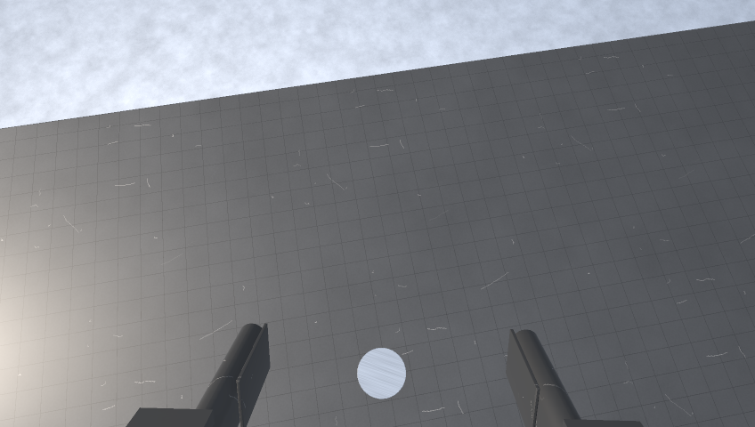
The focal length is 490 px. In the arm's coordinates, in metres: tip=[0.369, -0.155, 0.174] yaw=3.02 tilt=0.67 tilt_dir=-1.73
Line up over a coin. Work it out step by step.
Coin: pixel (381, 373)
Going straight down, the gripper lands at: (382, 364)
Offset right in the image ≈ -0.001 m
Offset up in the image ≈ -0.004 m
Image right, in the arm's axes = (cos(yaw), sin(yaw)) = (cos(3.02), sin(3.02)) = (-0.993, 0.121)
Image up, in the arm's axes = (-sin(yaw), cos(yaw)) = (-0.121, -0.993)
Move = offset right × image right + offset up × image up = -0.001 × (-0.993, 0.121) + (-0.004) × (-0.121, -0.993) = (0.001, 0.004) m
Goal = tip + move = (0.369, -0.155) + (0.001, 0.004) = (0.370, -0.151) m
Distance to move = √(0.001² + 0.004²) = 0.004 m
Lined up before moving (within 0.02 m)? 0.004 < 0.02, so yes
